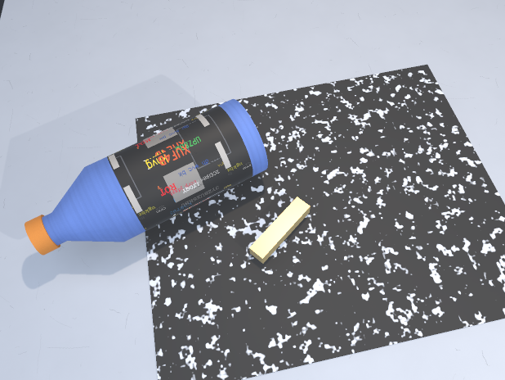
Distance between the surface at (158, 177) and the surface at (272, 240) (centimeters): 10.8 cm
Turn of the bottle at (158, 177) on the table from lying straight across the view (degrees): 29 degrees
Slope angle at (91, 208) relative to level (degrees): 42 degrees
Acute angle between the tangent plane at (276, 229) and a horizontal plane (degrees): 0 degrees
